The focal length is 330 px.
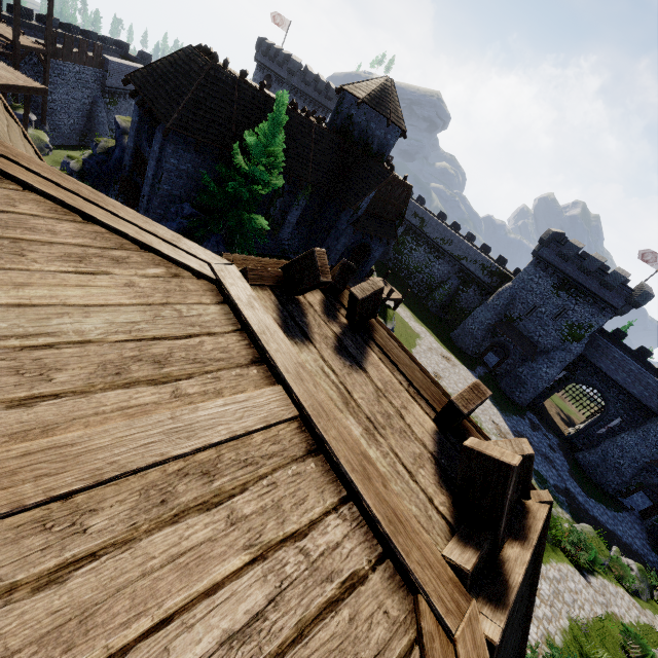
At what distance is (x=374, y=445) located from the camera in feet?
6.93

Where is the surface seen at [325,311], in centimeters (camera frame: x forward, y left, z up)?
(313, 3, 17)

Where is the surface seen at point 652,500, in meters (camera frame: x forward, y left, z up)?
(38.66, -37.99, -20.11)

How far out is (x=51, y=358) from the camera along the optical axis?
1.51 m

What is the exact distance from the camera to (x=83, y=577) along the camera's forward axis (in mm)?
1048

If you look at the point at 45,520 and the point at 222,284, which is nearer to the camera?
the point at 45,520

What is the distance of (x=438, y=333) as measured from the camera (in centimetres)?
4341

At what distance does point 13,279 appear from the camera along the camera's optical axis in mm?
1722

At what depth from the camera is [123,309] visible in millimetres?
1941

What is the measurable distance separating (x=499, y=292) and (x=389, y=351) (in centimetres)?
4335

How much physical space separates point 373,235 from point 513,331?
24.0m

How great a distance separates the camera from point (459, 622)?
1476 mm

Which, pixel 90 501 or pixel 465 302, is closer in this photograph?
pixel 90 501

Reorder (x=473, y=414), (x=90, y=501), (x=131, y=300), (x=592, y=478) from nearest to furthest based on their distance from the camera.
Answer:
1. (x=90, y=501)
2. (x=131, y=300)
3. (x=473, y=414)
4. (x=592, y=478)

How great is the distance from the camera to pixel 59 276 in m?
1.89

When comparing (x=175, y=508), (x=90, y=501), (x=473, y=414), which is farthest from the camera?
(x=473, y=414)

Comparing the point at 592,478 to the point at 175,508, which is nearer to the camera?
the point at 175,508

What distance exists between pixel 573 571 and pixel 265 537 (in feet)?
81.1

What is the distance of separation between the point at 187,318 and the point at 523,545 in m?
2.57

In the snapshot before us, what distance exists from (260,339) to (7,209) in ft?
5.88

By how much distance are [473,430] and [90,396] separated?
258 cm

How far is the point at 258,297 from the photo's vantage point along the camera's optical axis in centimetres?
271

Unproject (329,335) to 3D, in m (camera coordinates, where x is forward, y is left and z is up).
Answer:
(2.84, 0.00, -0.06)
